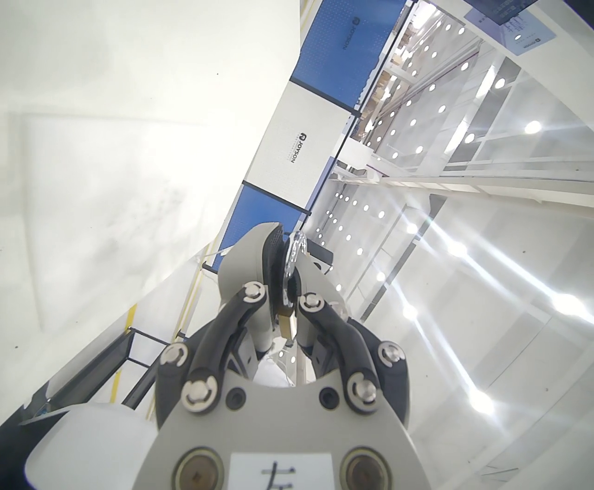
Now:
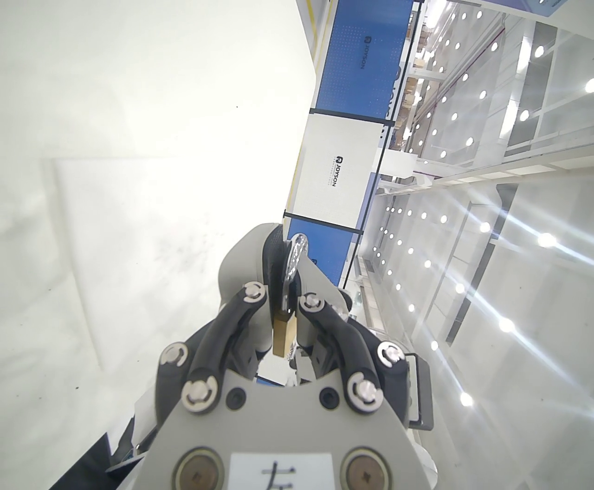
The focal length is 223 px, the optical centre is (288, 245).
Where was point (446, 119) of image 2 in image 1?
[405, 123]
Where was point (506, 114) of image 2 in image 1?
[455, 133]
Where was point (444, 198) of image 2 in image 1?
[386, 196]
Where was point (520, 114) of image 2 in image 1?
[467, 136]
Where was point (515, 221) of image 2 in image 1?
[436, 228]
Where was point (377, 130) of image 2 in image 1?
[344, 116]
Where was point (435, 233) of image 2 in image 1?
[371, 225]
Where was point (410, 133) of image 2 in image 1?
[372, 127]
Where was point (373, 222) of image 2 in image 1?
[321, 204]
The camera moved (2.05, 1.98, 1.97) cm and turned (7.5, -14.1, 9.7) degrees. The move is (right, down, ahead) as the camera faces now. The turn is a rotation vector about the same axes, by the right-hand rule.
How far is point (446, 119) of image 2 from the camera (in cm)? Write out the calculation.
In image 1: (405, 123)
Lens distortion: too large to triangulate
Estimated depth ≈ 920.2 cm
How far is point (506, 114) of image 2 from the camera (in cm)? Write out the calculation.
In image 1: (455, 133)
Lens distortion: too large to triangulate
Estimated depth ≈ 660.0 cm
